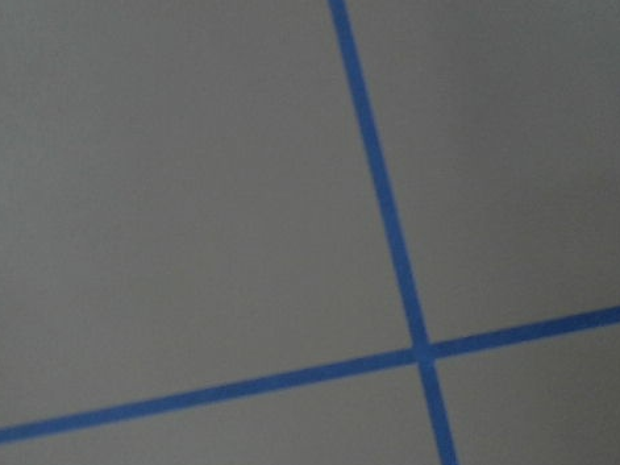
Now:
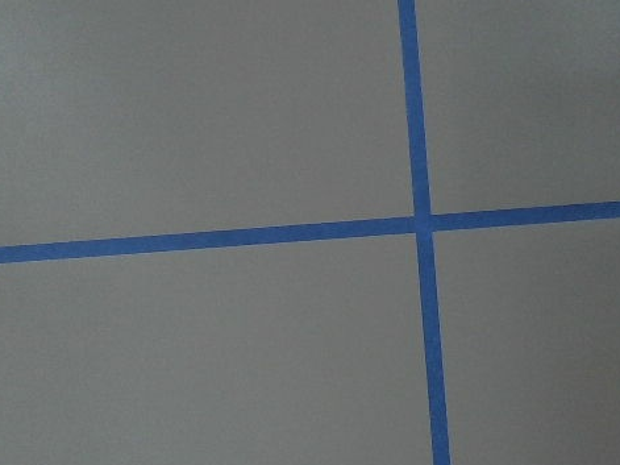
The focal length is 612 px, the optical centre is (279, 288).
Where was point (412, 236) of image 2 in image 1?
[414, 367]
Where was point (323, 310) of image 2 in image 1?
[332, 454]
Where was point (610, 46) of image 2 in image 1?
[593, 144]
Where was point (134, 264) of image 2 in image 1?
[138, 429]
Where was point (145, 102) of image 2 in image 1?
[127, 266]
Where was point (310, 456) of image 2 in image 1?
out of view
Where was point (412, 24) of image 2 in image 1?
[383, 151]
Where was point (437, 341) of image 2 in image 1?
out of view
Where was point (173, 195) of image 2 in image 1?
[166, 356]
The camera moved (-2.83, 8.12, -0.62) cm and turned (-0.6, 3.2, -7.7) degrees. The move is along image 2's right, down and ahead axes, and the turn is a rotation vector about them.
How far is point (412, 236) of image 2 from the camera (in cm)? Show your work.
Same point in image 1: (414, 367)
Lens distortion: small
Corrected for the turn = (414, 367) rotated by (0.6, -3.2, 7.7) degrees = (367, 375)
Parallax in y = 375 - 236 = 139 px
Pixels from centre = 375 - 288 = 87 px
Depth = (focal length · move down - pixels from centre · move ahead) / parallax = (612 · 8.12 - 87 · (-0.62)) / 139 = (4969.44 - (-53.94)) / 139 = 5023.38 / 139 = 36.1 cm
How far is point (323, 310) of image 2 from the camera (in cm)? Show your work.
Same point in image 1: (332, 454)
Lens distortion: small
Corrected for the turn = (332, 454) rotated by (0.6, -3.2, 7.7) degrees = (276, 450)
Parallax in y = 450 - 310 = 140 px
Pixels from centre = 450 - 288 = 162 px
Depth = (focal length · move down - pixels from centre · move ahead) / parallax = (612 · 8.12 - 162 · (-0.62)) / 140 = (4969.44 - (-100.44)) / 140 = 5069.88 / 140 = 36.2 cm
